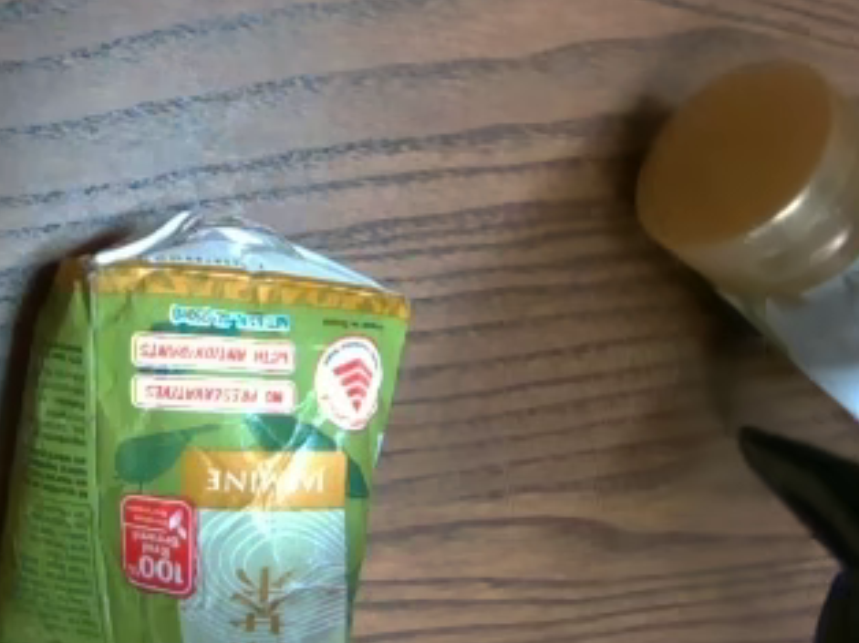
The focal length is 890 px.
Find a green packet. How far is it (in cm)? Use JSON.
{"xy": [214, 357], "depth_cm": 13.1}
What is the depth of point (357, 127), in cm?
18.9
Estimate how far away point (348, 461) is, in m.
0.138
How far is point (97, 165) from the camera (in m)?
0.167
